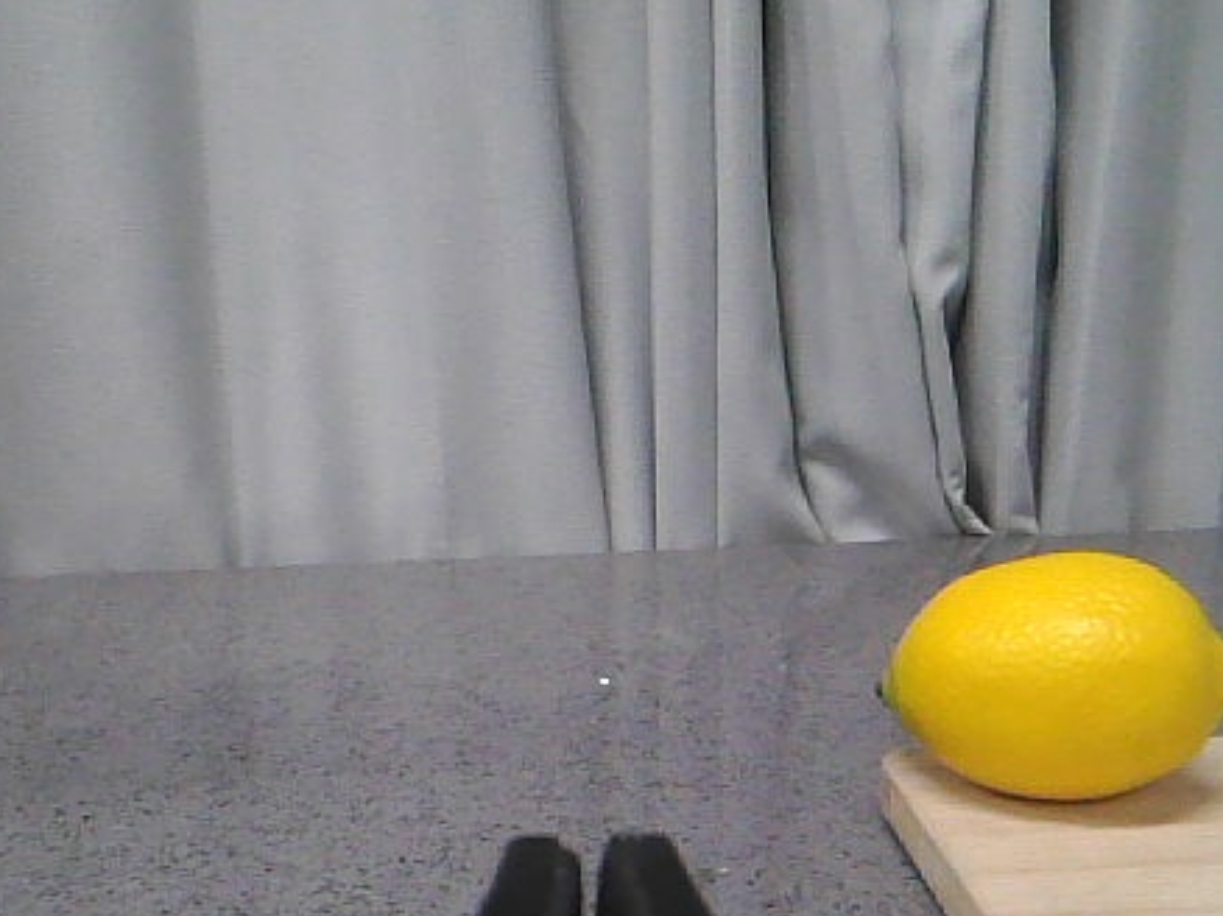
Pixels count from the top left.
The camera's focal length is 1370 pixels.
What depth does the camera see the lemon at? 13.8in
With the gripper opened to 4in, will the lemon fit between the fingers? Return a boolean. true
